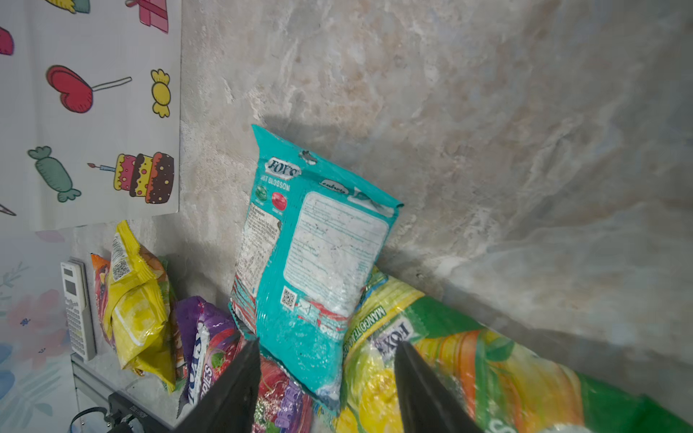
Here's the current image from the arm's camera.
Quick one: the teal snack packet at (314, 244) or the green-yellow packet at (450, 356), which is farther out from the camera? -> teal snack packet
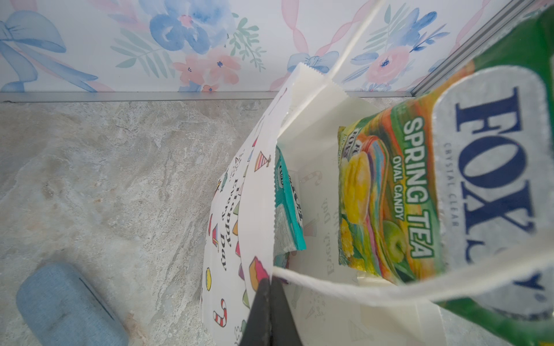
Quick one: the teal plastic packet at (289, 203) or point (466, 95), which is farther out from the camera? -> teal plastic packet at (289, 203)
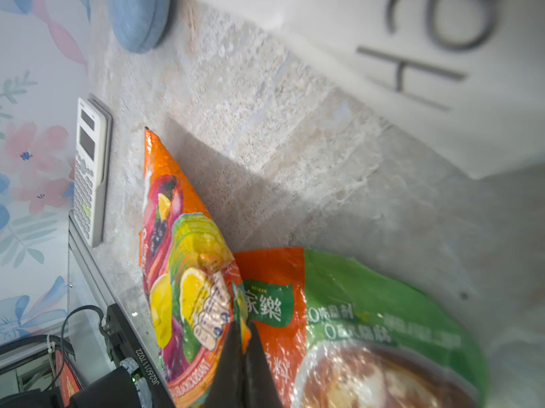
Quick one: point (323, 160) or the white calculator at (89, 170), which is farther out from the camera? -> white calculator at (89, 170)
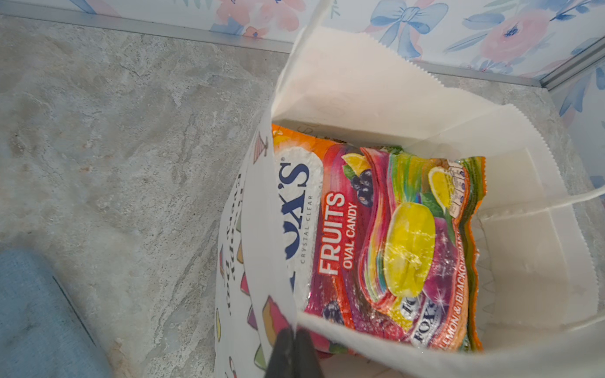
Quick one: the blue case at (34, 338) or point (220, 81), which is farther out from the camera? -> point (220, 81)
